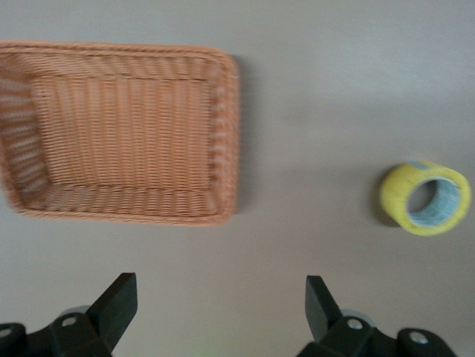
sideways move needed to align with the tape seen at column 449, row 204 in mm? -> Right: 339 mm
how much do we shift the wrist sideways to center the fingers on the brown basket seen at column 117, row 132
Report lengths in mm. -> Left: 181 mm
Along the gripper's pointing direction, how far is the fingertip plane from the tape seen at column 449, row 204 in mm? -> 285 mm
